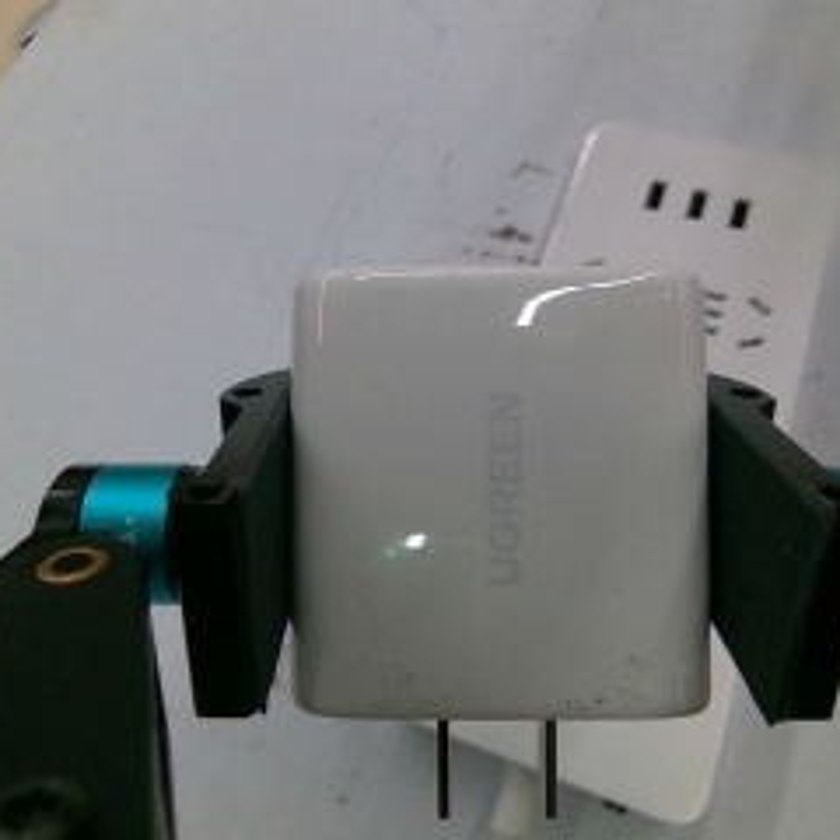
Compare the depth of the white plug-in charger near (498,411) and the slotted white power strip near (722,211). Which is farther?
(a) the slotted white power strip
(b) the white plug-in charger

(a)

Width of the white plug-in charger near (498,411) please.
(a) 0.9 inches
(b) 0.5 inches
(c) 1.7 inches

(c)

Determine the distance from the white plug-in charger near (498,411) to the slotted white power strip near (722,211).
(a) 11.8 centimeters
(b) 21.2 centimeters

(b)

